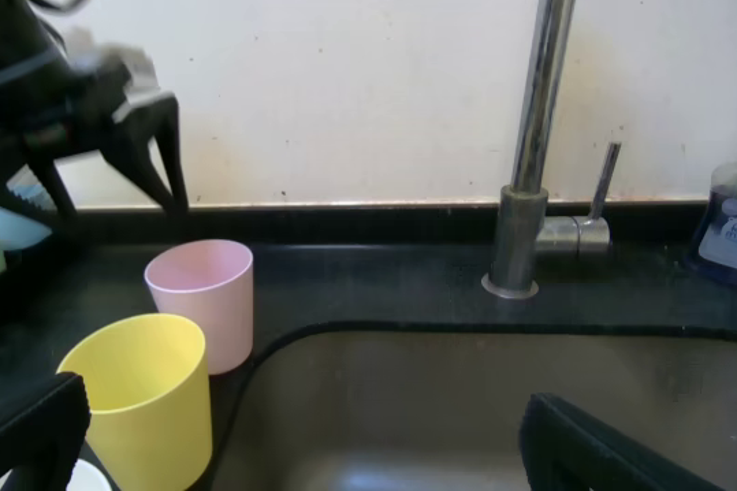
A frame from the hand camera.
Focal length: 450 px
> Sweeping the faucet farther from the pink cup: fingers go on which side of the faucet, left or right, in the camera view?
[A] left [B] right
A
> Which would survive longer if the image were gradually cropped from the right: the faucet or the pink cup?
[A] the faucet [B] the pink cup
B
